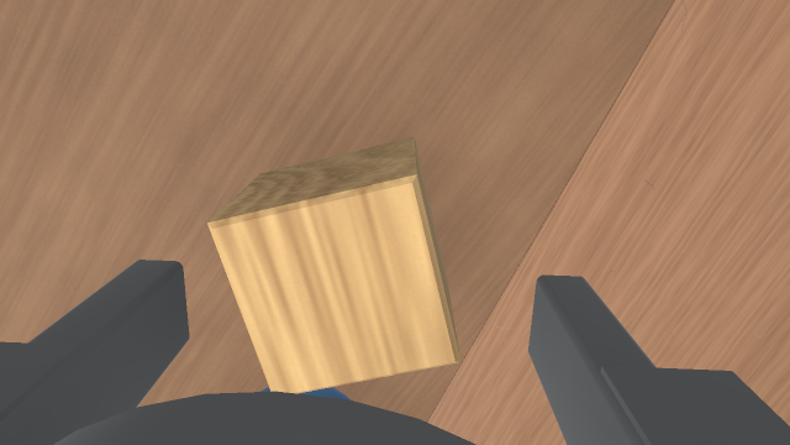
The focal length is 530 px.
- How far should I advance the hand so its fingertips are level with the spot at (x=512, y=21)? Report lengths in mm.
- Close to 53 mm.
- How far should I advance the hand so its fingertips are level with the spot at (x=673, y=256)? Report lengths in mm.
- Close to 55 mm.
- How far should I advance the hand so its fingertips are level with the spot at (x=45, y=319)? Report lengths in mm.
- Close to 58 mm.
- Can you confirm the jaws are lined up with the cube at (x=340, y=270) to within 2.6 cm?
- yes
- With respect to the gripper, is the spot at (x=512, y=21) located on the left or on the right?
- The spot at (x=512, y=21)? right.
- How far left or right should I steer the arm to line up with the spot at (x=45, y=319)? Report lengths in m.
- From here, 0.127 m left.
